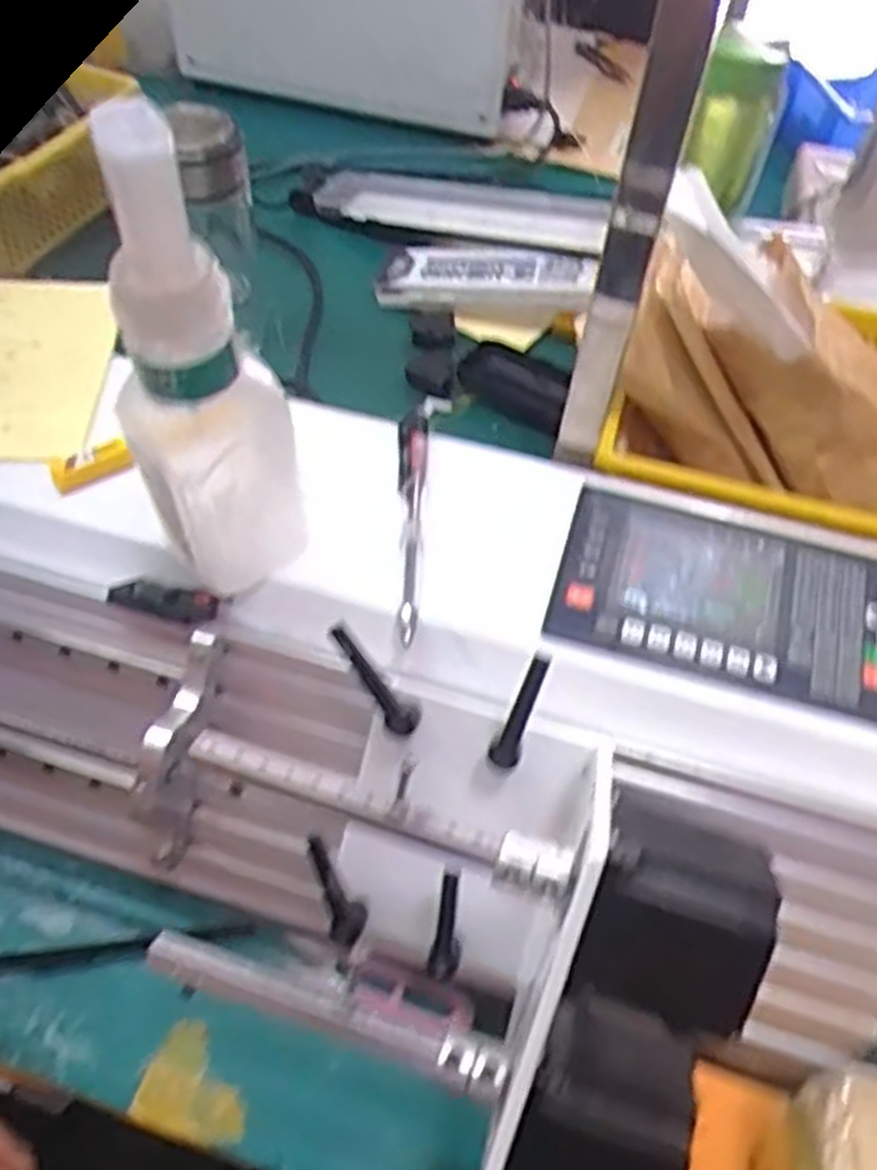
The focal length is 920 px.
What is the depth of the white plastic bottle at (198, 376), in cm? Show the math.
Edge pixels: (91, 111), (286, 569)
Physical size ≈ 19.7 cm
Size in the image = √((286 - 91)² + (569 - 111)²) = 498 px
Depth = focal length · physical size / size in the image = 920 · 19.7 / 498 = 36.4 cm
